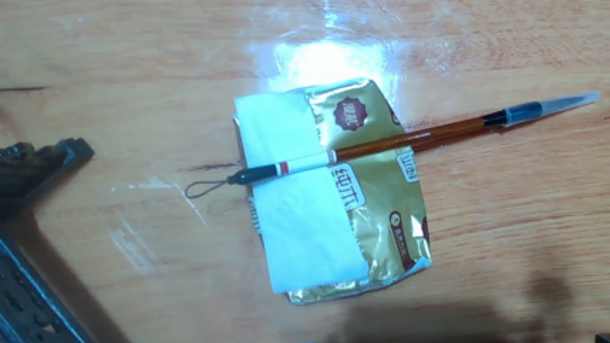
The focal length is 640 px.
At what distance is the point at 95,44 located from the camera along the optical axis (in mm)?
436

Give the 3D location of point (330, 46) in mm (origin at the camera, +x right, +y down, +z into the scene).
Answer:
(17, -82, 427)

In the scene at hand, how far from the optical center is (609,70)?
41.5 centimetres

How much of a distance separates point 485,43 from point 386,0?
0.233 ft

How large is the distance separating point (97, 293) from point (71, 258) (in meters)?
0.029

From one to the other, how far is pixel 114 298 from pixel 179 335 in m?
0.050

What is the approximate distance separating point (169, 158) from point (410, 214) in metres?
0.165

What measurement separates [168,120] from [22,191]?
0.323 ft

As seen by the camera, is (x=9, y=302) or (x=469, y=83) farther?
(x=469, y=83)

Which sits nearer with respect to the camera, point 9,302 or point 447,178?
point 9,302

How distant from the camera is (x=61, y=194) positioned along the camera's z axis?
1.434ft

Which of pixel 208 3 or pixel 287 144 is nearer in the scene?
pixel 287 144

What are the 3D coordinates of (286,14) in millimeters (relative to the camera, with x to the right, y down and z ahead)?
(-12, -103, 429)

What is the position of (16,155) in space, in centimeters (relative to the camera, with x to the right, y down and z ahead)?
(-15.6, -0.8, 36.0)

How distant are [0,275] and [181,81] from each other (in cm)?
16.3

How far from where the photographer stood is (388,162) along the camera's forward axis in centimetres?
37.7

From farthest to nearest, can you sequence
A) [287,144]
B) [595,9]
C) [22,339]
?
[595,9] > [287,144] > [22,339]

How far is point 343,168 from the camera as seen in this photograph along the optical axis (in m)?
0.368

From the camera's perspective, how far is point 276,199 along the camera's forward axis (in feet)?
1.224

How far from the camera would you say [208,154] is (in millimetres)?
431

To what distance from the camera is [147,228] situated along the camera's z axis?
433mm

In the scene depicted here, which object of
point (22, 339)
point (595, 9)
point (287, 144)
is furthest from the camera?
point (595, 9)

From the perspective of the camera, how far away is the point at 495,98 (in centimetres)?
41.9
